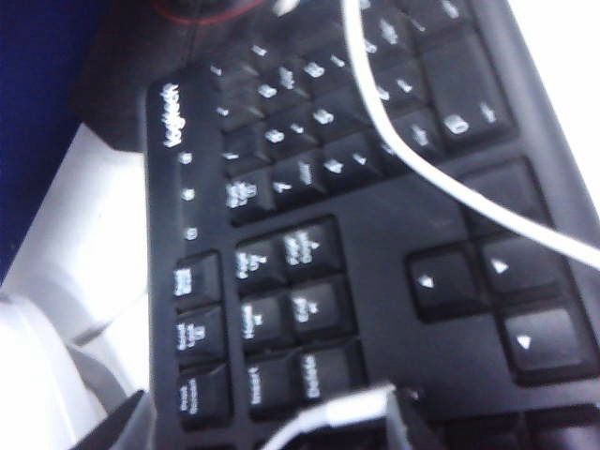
Along the optical axis, the surface at (134, 300) is offset behind the surface at (429, 256) by 89 mm.
The 3D distance between the black keyboard at (375, 243) and the surface at (320, 313) comes to 27 mm.
In this image, the depth of the black keyboard at (375, 243) is roughly 129 mm.
Relative to the camera, the surface at (385, 340) sits at a depth of 121 mm.
